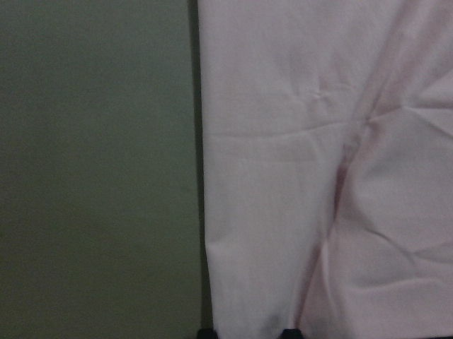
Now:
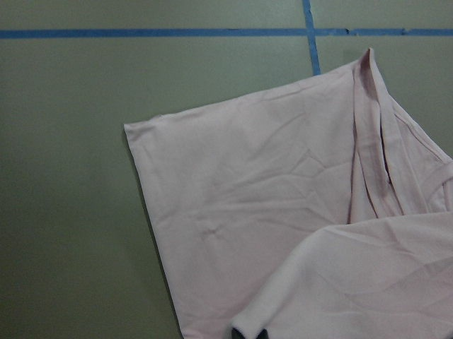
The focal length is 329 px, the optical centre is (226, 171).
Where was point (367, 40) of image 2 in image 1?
out of view
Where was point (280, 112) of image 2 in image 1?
out of view
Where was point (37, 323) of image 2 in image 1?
out of view
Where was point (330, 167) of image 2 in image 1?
out of view
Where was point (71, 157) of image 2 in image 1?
out of view
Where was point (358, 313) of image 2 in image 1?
out of view
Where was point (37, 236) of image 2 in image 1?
out of view
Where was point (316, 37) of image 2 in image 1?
out of view
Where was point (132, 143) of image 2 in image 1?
out of view
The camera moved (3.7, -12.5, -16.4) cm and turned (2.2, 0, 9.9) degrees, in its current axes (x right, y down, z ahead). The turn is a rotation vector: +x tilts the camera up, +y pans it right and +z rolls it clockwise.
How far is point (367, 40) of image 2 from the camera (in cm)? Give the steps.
Same point in image 1: out of view, so can't triangulate
Depth by eye ≈ 40.8 cm
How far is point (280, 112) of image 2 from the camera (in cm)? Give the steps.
Same point in image 1: out of view, so can't triangulate
Depth by eye ≈ 37.8 cm
